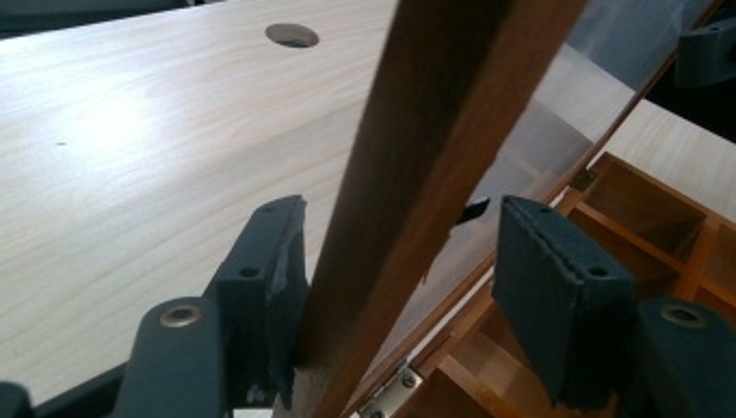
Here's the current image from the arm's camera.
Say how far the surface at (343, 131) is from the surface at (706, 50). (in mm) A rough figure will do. 213
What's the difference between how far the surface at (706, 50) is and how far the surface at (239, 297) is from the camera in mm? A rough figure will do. 124
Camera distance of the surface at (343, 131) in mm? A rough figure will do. 338
